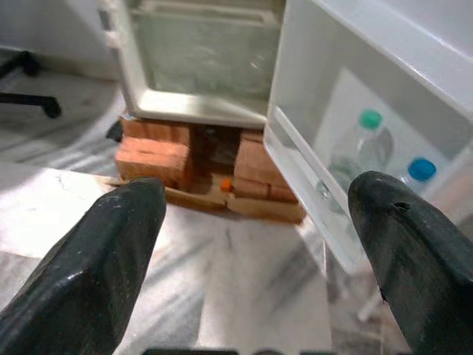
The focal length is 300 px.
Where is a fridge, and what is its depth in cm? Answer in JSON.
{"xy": [199, 109], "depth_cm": 82.1}
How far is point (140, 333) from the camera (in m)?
0.707
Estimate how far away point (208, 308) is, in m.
0.751
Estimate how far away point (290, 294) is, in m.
0.780
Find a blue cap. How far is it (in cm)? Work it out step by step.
Position in the image: (422, 168)
Edge pixels: (416, 180), (427, 159)
Apparent size = sqrt((427 - 416)**2 + (180 - 159)**2) = 24 px
Physical size ~ 2.7 cm
Distance from the camera = focal length * physical size / apparent size = 300 * 2.7 / 24 = 33.8 cm
